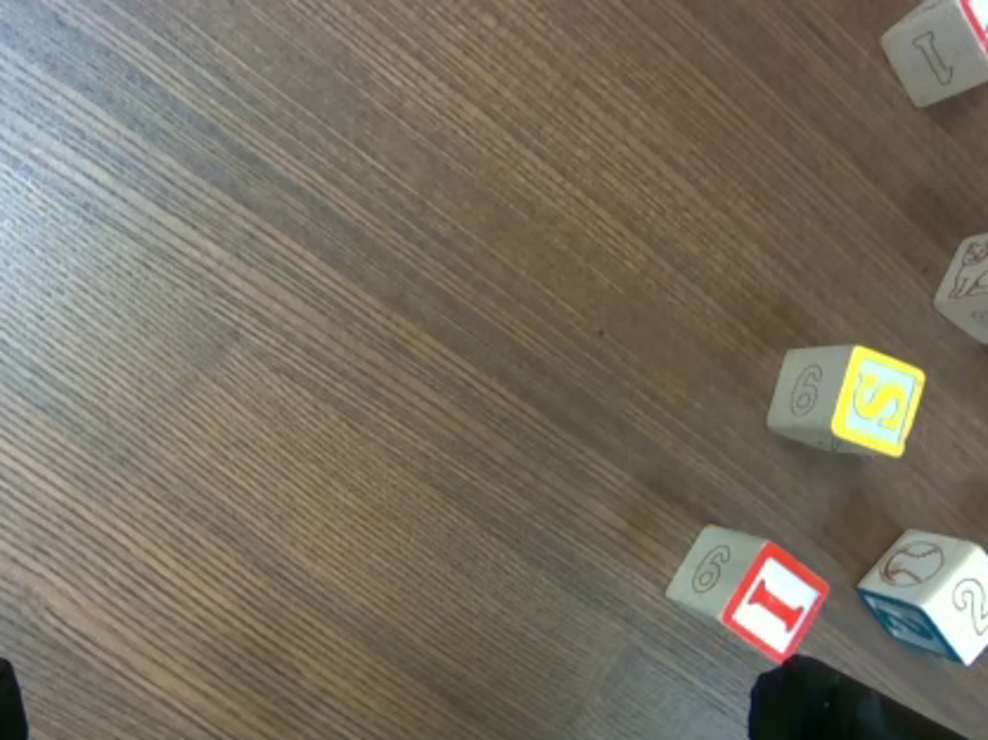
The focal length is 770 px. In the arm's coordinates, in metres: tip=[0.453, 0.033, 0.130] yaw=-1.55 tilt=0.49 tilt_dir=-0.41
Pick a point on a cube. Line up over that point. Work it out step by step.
Cube: pixel (939, 598)
Spot straight below the gripper: (296, 530)
Gap right in the image ≈ 0.209 m
Gap up in the image ≈ -0.022 m
Image right, in the arm's axes = (cos(yaw), sin(yaw)) = (cos(-1.55), sin(-1.55)) = (0.021, -1.000)
Image up, in the arm's axes = (-sin(yaw), cos(yaw)) = (1.000, 0.021)
Move = gap right × image right + gap up × image up = 0.209 × (0.021, -1.000) + (-0.022) × (1.000, 0.021) = (-0.018, -0.209) m
Goal = tip + move = (0.453, 0.033) + (-0.018, -0.209) = (0.435, -0.176) m
Length of the move = √((-0.018)² + (-0.209)²) = 0.210 m
Lined up to begin with (within 0.02 m)? 0.210 ≥ 0.02, so no
